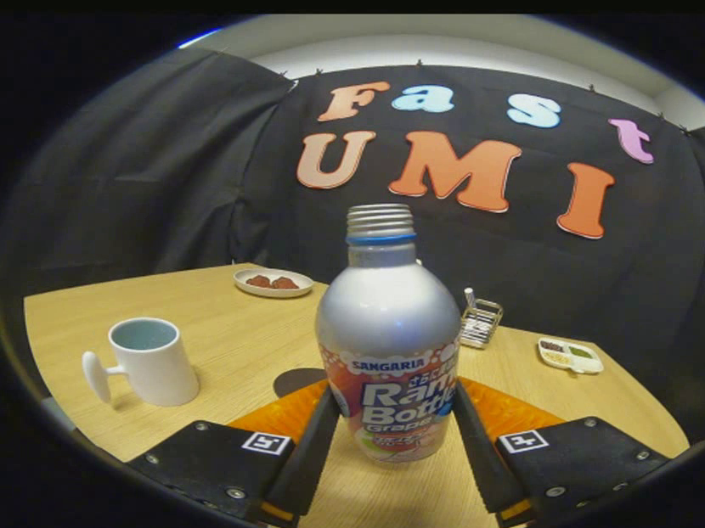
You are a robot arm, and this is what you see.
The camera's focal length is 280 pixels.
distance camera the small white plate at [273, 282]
About 67.9 centimetres

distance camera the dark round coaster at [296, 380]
About 32.9 centimetres

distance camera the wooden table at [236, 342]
About 38.1 centimetres

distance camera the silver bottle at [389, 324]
About 9.6 centimetres

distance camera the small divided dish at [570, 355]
About 54.8 centimetres

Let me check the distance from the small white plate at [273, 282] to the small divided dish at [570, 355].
About 77.6 centimetres

